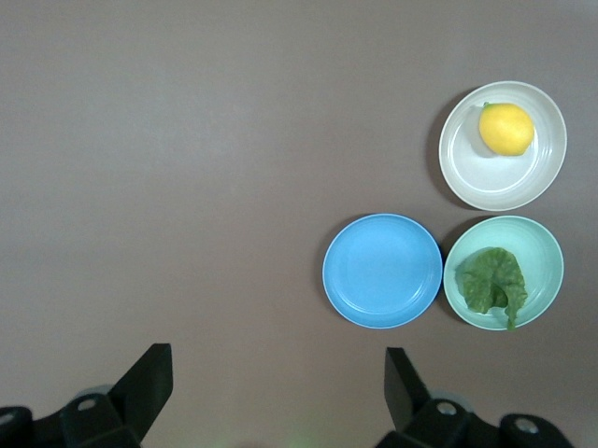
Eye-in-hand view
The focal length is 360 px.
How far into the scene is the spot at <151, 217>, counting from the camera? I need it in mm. 610 mm
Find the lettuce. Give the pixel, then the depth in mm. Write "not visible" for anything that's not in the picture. <492, 281>, 608 mm
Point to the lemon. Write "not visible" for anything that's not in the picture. <505, 127>
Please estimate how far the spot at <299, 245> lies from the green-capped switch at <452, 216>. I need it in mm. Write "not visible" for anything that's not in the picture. not visible
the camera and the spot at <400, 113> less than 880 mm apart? yes
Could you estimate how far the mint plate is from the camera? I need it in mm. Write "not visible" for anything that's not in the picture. 595 mm
